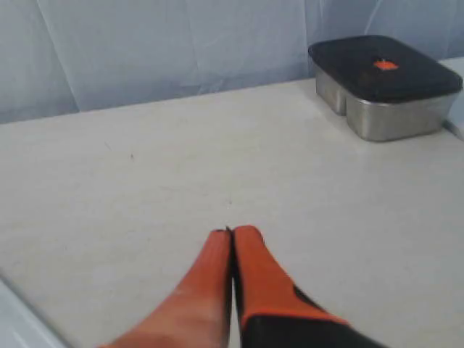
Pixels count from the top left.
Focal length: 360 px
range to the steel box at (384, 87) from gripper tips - 44.2 cm
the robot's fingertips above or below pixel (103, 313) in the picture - above
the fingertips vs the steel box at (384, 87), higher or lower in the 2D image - lower
